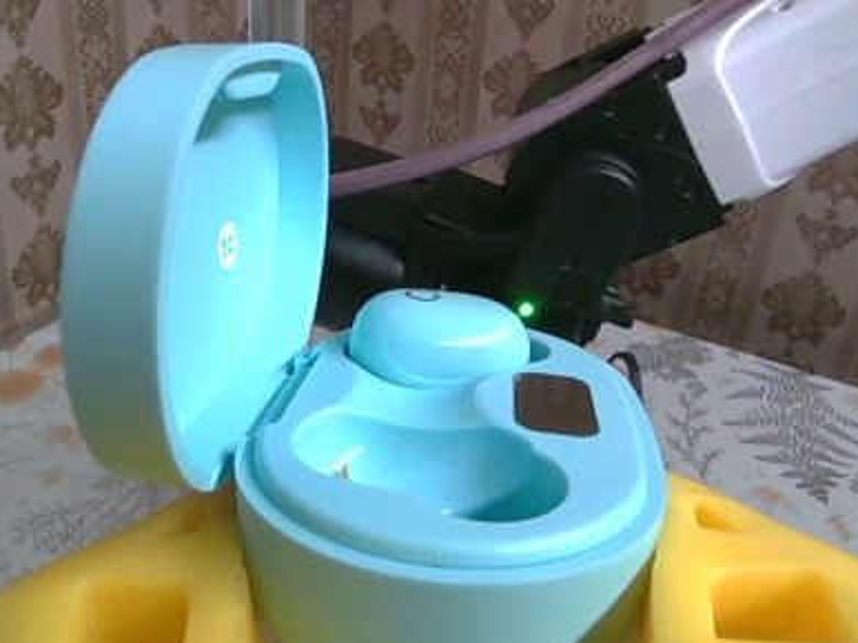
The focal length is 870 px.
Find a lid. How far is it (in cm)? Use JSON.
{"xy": [193, 247], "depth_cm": 9.2}
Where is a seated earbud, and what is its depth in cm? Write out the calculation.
Pixel: (415, 335)
Edge pixels: (351, 338), (526, 338)
Size in the image = 526 - 351 = 175 px
Actual size ~ 2.1 cm
Depth = focal length * actual size / size in the image = 870 * 2.1 / 175 = 10.4 cm
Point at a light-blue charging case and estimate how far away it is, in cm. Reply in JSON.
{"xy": [451, 539], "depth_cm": 6.9}
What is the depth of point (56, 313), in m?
0.698
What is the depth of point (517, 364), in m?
0.101
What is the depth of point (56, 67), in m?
0.660
